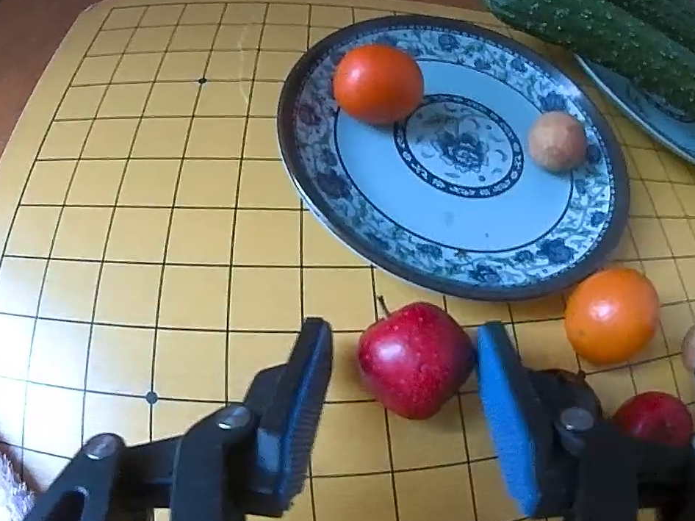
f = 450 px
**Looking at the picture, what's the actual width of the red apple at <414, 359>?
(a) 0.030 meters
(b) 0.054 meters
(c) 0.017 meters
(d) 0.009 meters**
a

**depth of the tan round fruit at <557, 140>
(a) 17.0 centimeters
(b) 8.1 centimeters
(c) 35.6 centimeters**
a

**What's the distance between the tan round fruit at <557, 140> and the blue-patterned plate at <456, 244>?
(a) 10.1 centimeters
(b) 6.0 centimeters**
b

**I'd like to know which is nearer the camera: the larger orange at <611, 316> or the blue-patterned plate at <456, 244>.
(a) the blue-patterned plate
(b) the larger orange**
b

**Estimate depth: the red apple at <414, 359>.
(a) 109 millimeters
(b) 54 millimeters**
a

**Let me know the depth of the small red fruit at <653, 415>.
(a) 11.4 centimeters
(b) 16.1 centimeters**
a

